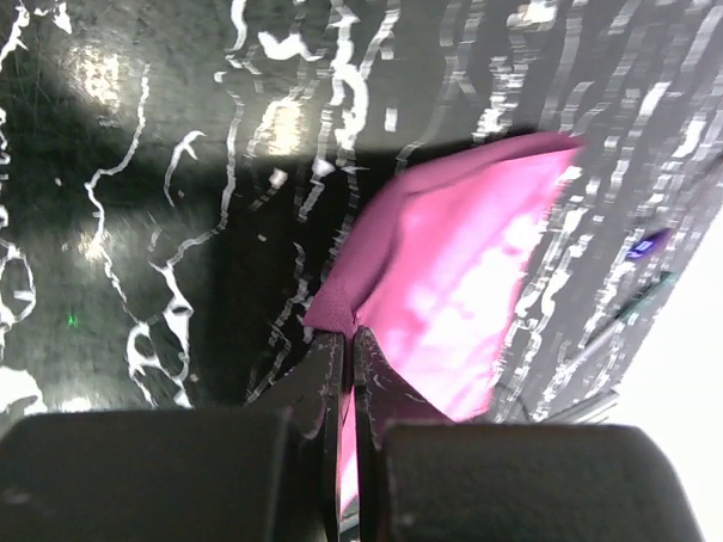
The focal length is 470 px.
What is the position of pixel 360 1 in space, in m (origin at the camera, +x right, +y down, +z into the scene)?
(0.000, -0.100, 0.173)

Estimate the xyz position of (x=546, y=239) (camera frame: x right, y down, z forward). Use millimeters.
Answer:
(141, -24, 354)

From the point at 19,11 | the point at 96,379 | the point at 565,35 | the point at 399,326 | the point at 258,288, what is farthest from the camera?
the point at 565,35

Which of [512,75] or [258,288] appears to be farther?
[512,75]

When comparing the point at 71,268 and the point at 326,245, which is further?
the point at 326,245

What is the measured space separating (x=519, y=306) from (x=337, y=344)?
286 millimetres

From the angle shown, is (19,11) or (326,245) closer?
(19,11)

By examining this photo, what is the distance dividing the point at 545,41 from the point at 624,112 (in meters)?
0.131

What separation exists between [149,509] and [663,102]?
0.454 metres

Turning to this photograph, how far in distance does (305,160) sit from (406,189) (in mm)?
48

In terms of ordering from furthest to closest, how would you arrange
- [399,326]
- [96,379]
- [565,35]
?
[565,35] > [399,326] > [96,379]

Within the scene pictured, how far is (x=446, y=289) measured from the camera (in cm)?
24.5

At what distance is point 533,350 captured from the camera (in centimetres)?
44.4

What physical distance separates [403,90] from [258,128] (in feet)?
0.231

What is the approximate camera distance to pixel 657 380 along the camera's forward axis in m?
0.748

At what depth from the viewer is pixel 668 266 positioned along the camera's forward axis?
603mm

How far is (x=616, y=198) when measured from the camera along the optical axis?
40.0cm

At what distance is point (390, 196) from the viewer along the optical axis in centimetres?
20.8

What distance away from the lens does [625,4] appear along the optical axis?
10.96 inches

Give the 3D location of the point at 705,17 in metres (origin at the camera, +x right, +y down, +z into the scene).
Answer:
(0.258, -0.190, 0.350)

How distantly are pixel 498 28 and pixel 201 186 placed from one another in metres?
0.160

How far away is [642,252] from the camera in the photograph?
50.1 centimetres

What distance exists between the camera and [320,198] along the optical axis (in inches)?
8.02
